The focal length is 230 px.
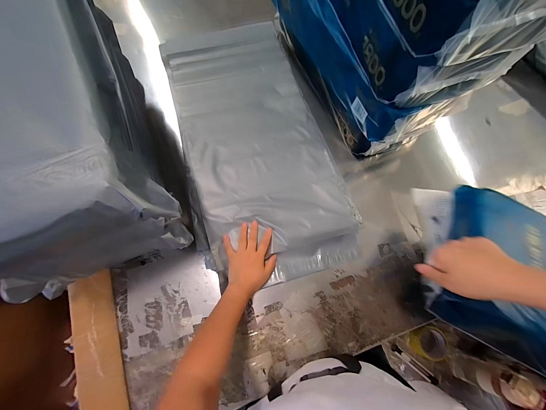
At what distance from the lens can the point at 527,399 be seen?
0.544 metres

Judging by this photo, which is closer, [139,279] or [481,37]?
[481,37]

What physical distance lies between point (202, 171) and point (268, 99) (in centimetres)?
28.7

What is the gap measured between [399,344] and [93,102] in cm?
100.8

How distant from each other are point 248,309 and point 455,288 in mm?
388

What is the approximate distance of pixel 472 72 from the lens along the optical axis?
1.281 feet

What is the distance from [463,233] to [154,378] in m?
0.654

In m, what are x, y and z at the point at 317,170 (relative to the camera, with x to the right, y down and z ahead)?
(0.117, -0.092, 0.614)

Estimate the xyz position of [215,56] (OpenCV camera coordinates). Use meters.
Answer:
(-0.176, -0.457, 0.719)

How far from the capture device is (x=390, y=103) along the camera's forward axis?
444 millimetres

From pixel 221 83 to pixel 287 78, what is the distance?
7.62 inches

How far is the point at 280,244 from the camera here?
560 millimetres

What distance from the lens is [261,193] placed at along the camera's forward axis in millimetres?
602

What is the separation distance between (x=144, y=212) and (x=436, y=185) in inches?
69.44

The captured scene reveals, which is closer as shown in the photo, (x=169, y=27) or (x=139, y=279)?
(x=139, y=279)

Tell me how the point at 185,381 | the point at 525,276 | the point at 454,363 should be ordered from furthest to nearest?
the point at 454,363 > the point at 185,381 > the point at 525,276

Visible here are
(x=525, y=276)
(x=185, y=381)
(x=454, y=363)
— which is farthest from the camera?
(x=454, y=363)

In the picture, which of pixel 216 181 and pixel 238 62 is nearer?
pixel 216 181

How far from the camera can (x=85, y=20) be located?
394mm

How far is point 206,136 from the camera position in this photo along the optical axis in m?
0.638

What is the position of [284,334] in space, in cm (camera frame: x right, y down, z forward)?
(2.6, 28.4, 51.2)

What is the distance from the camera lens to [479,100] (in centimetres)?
73.8

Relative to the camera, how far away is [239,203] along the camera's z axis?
589 millimetres
